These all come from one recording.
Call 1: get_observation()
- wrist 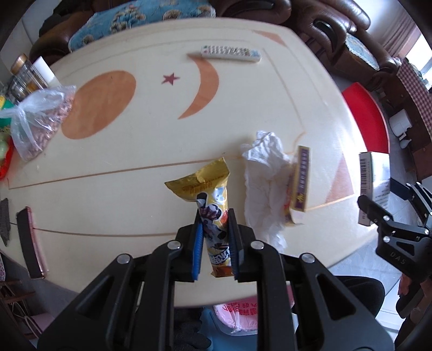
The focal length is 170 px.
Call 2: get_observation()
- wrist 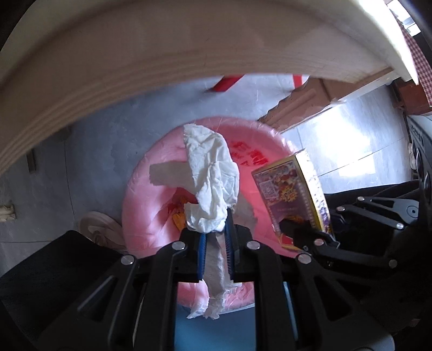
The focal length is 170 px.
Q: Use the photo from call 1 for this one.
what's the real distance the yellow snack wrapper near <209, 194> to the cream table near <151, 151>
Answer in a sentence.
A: As the crow flies, the yellow snack wrapper near <209, 194> to the cream table near <151, 151> is 7.2 inches.
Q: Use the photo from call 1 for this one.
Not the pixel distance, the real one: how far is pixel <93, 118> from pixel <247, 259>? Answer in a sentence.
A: The estimated distance from pixel <247, 259> to pixel <93, 118> is 13.8 inches.
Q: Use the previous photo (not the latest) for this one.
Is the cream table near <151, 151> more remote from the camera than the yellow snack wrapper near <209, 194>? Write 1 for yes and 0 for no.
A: 1
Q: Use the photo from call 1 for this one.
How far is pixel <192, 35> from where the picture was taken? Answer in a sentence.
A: The depth of pixel <192, 35> is 13.7 inches.
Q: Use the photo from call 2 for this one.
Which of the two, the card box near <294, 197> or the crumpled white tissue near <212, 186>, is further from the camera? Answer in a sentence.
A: Of the card box near <294, 197> and the crumpled white tissue near <212, 186>, the more remote from the camera is the card box.
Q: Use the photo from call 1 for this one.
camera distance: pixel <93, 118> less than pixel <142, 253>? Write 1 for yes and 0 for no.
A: 0
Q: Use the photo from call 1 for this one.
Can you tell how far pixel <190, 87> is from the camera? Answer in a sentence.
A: As far as I can tell, pixel <190, 87> is 11.2 inches from the camera.
